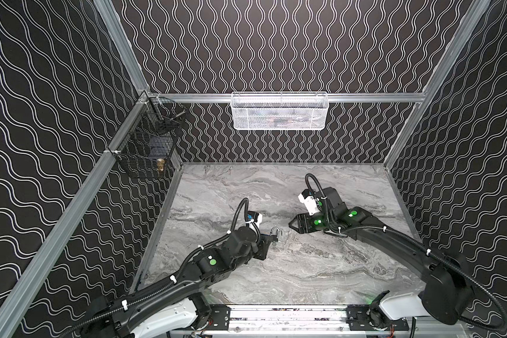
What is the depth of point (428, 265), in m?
0.441
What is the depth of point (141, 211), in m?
0.923
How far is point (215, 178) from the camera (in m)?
1.156
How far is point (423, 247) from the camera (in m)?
0.467
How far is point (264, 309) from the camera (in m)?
0.788
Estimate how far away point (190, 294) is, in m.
0.616
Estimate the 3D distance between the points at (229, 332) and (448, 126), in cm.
108.3
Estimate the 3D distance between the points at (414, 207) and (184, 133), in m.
1.174
